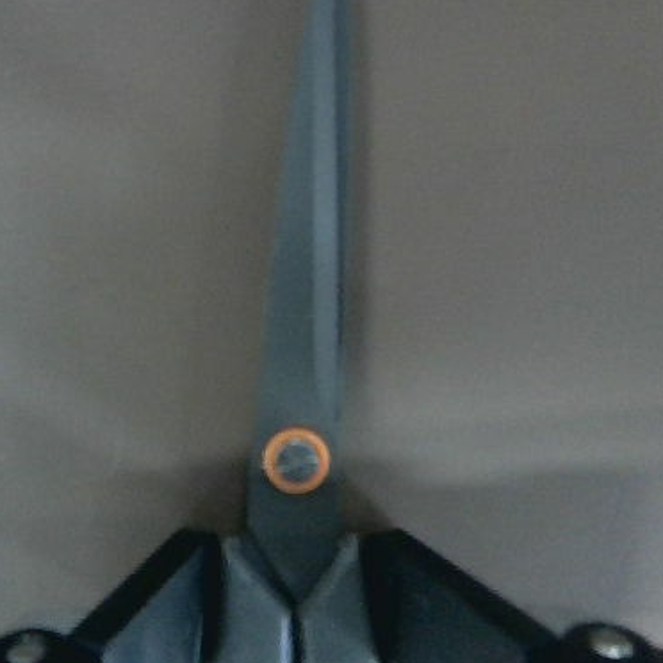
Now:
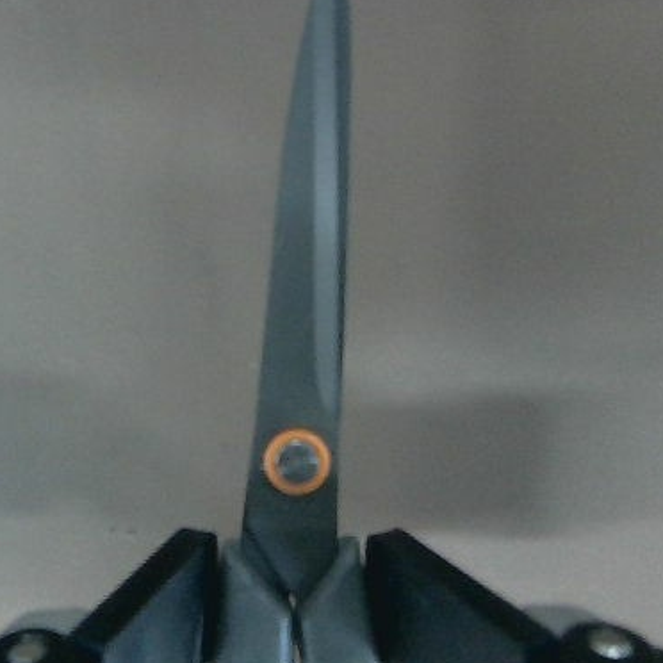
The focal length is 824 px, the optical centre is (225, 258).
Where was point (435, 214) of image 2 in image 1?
[231, 264]
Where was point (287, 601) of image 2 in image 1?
moved
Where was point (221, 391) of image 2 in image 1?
out of view
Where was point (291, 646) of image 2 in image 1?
moved
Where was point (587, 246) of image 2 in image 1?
[414, 300]
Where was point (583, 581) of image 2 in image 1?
out of view
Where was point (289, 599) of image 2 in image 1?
moved
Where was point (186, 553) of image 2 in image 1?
on the gripper
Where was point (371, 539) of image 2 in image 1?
on the gripper
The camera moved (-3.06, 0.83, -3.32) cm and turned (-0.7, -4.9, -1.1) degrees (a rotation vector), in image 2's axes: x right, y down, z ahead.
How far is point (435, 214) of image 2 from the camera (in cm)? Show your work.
Match in image 1: (231, 264)
Lens distortion: small
Corrected for the turn = (231, 264) rotated by (0.7, 4.9, 1.1) degrees = (302, 255)
Parallax in x = 302 - 435 = -133 px
Pixels from centre = 302 - 225 = 77 px
Depth = (focal length * move right - pixels from centre * move ahead) / parallax = (824 * (-3.06) - 77 * (-3.32)) / (-133) = (-2521.44 - (-255.64)) / (-133) = -2265.8 / (-133) = 17.0 cm
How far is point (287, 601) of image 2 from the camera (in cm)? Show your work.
Match in image 1: it moved, so can't triangulate
Depth by eye ~ 13.9 cm
